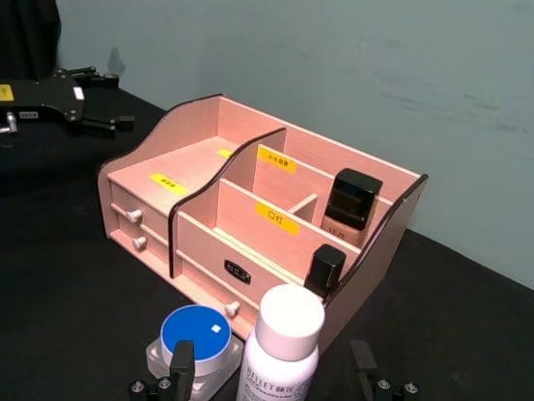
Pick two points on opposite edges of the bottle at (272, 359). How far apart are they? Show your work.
True size ~ 4.1 cm
Opposite edges: (243, 355), (315, 367)
Size in the image = sqrt((315 - 243)**2 + (367 - 355)**2) = 73 px
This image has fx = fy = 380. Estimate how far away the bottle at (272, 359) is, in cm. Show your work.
Distance from the camera = focal length * true size / size in the image = 380 * 4.1 / 73 = 21.3 cm
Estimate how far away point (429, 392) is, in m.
0.332
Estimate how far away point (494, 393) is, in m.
0.338
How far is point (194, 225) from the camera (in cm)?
34.2
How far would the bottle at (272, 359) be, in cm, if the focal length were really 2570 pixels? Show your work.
Distance from the camera = focal length * true size / size in the image = 2570 * 4.1 / 73 = 144.3 cm
